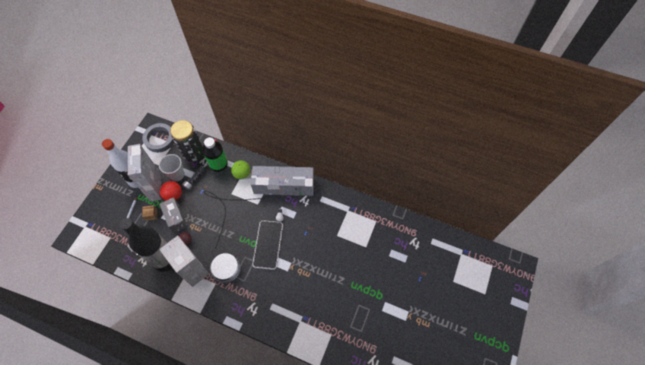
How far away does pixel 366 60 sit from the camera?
1399 mm

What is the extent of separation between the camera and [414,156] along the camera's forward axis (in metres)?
1.747

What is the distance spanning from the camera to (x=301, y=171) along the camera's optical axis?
4.669ft

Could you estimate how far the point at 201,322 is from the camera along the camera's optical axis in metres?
1.928

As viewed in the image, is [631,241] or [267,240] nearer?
[267,240]

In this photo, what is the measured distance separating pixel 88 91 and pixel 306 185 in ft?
5.688

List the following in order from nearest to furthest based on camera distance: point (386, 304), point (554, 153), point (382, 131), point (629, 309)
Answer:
1. point (386, 304)
2. point (554, 153)
3. point (382, 131)
4. point (629, 309)

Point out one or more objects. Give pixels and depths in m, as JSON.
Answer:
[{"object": "bottle", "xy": [146, 244], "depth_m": 1.176}, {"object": "block", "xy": [149, 213], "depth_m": 1.400}, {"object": "box", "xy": [144, 172], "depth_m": 1.322}]

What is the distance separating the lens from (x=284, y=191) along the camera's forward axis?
1439 mm

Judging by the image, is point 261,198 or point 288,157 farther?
point 288,157

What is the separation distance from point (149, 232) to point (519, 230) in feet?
5.484

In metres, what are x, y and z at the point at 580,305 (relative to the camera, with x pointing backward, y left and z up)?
(-1.954, -1.127, -0.536)

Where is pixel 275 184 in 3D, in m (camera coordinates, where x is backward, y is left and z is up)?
(-1.403, 0.147, -0.006)

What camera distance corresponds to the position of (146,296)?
77.91 inches

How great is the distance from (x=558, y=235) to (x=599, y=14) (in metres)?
1.121

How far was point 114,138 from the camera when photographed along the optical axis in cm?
235.1

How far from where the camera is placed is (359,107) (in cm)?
162.3

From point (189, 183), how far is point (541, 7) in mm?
1999
